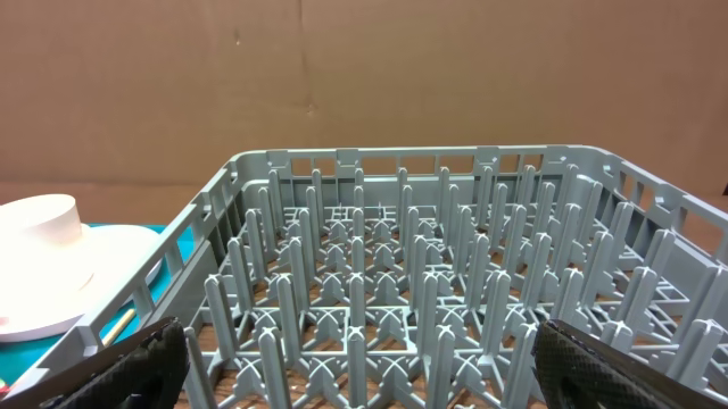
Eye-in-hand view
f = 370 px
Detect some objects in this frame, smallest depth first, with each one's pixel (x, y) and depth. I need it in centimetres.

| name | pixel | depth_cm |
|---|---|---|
| gray plastic dish rack | [412, 277] | 34.6 |
| wooden stick | [127, 317] | 34.9 |
| white plate | [112, 252] | 43.1 |

